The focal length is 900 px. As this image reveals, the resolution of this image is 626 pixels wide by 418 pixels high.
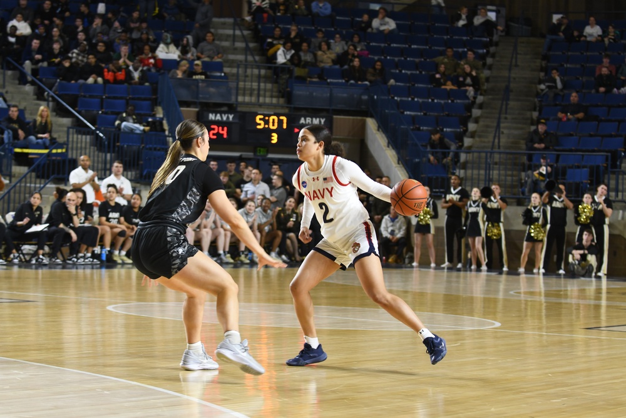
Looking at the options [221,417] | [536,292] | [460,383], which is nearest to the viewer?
[221,417]

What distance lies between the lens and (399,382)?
18.9 feet

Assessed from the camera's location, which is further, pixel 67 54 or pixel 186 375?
pixel 67 54

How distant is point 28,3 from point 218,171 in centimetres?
791

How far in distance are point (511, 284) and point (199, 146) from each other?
10026 mm

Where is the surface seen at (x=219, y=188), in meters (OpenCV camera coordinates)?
(-0.61, -0.13, 5.86)

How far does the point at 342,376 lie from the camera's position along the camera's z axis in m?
5.96

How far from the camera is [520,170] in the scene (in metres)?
21.2

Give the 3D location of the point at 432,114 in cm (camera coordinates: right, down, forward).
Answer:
(316, -249, 2394)

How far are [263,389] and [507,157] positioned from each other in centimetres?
1725

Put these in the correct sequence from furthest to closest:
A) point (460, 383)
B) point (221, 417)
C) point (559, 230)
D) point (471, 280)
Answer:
point (559, 230)
point (471, 280)
point (460, 383)
point (221, 417)

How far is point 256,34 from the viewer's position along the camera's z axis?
88.2 feet

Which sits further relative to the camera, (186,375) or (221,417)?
(186,375)

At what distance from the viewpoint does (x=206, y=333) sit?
800 centimetres

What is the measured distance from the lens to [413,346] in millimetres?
7426

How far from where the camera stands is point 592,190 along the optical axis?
20.2 m

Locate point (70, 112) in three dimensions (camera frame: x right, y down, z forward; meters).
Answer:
(-5.83, -2.32, 21.72)

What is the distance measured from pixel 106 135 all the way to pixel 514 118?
11.5 metres

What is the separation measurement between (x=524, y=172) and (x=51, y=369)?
55.6ft

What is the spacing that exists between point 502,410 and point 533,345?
283 cm

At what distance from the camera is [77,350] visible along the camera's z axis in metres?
6.80

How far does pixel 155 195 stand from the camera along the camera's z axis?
5.90 m

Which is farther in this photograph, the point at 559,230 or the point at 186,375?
the point at 559,230
